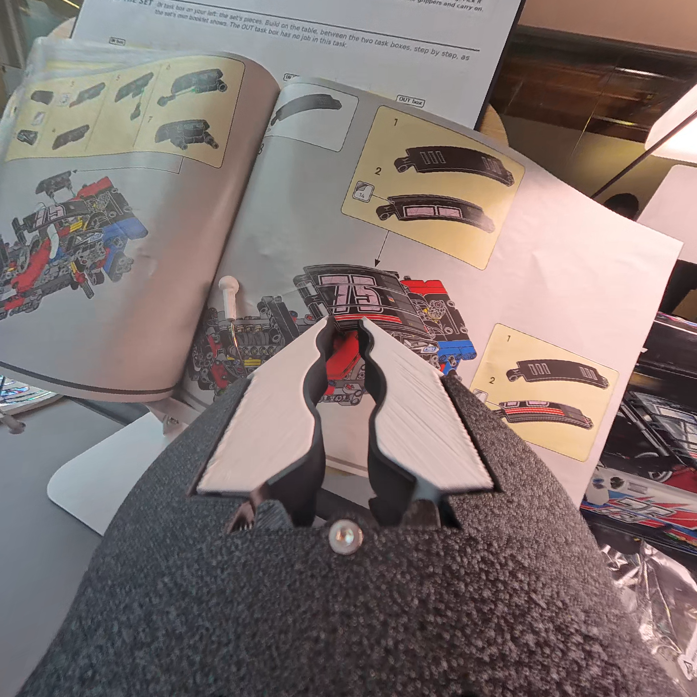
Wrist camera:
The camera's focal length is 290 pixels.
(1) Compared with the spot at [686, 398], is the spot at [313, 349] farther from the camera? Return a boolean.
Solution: False
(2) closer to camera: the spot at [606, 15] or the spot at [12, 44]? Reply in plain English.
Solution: Of the spot at [606, 15] and the spot at [12, 44], the camera is closer to the spot at [606, 15].
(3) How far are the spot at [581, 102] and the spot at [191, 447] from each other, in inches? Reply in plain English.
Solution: Going straight from the spot at [581, 102] to the spot at [191, 447] covers 170.3 inches.
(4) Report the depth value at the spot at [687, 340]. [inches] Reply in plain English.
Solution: Seen from the camera, the spot at [687, 340] lies at a depth of 8.4 inches.
